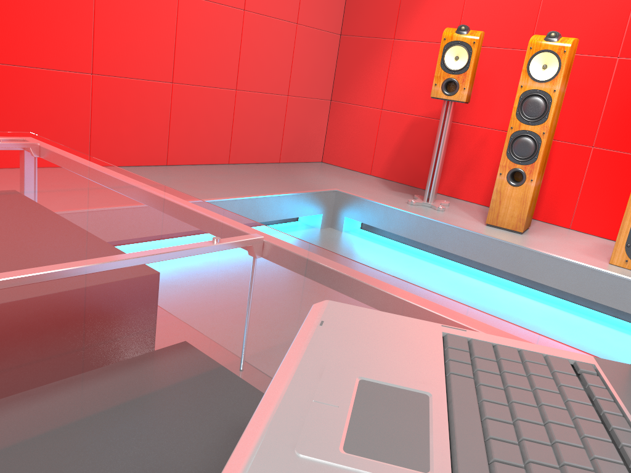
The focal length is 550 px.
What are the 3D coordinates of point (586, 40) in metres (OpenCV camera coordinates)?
(1.56, -1.12, 3.13)

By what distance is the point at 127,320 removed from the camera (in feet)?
1.42

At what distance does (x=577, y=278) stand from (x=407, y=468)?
2.58m

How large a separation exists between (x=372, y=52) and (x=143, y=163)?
75.3 inches

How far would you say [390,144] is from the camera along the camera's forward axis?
4.07 m

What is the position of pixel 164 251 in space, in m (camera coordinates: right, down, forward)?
(-0.17, 0.02, 0.60)

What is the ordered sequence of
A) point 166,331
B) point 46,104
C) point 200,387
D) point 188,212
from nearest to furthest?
point 200,387
point 166,331
point 188,212
point 46,104

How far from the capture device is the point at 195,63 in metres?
3.34

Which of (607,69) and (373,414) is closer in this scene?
(373,414)

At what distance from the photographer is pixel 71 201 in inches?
28.9

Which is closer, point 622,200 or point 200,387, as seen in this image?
point 200,387

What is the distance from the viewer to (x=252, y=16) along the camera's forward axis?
11.7ft

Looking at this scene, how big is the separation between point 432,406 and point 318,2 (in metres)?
4.05

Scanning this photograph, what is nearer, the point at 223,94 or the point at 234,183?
the point at 234,183

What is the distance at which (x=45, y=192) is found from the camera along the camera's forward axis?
2.48ft

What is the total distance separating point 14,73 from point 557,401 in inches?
114

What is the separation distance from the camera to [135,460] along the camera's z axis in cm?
28

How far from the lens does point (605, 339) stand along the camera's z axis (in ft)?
7.79

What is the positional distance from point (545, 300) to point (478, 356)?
2556 mm

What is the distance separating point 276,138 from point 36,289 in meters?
3.68

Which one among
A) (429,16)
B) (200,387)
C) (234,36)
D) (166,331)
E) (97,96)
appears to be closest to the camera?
(200,387)

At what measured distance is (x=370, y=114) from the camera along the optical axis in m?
4.15

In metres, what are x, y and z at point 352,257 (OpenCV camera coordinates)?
(0.20, 0.11, 2.98)
